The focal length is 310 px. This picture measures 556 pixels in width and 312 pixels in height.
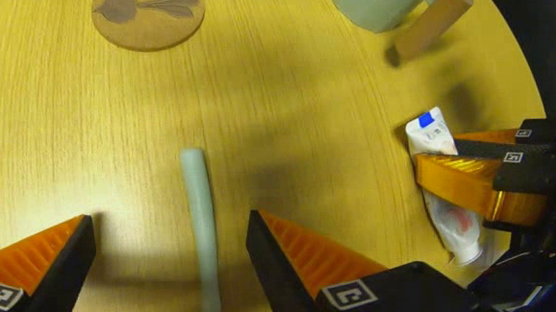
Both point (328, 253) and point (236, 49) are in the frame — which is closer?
point (328, 253)

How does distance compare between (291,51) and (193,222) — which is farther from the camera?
(291,51)

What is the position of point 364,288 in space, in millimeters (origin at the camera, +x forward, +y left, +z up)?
(92, -32, -50)

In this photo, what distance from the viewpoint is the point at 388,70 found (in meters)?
0.255

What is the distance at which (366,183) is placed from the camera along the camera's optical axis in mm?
217

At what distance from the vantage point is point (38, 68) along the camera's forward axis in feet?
0.469

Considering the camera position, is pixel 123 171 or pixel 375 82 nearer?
pixel 123 171

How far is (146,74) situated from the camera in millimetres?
170

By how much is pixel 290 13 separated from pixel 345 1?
0.056 metres

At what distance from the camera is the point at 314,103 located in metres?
0.210

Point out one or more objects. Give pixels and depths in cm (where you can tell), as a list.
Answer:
- toothpaste tube (447, 214)
- dark printed plant motif (147, 9): 17.3 cm
- slim pale-green plastic toothbrush (202, 242): 15.9 cm

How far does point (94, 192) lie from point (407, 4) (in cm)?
26.6

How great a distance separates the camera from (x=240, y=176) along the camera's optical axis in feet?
0.592

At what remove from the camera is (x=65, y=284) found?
0.299 feet

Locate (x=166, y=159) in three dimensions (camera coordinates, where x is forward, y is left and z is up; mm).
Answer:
(166, 62, -3)

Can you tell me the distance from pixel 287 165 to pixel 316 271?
92 mm

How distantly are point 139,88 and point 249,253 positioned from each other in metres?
0.127

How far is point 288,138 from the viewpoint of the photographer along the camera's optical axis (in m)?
0.196
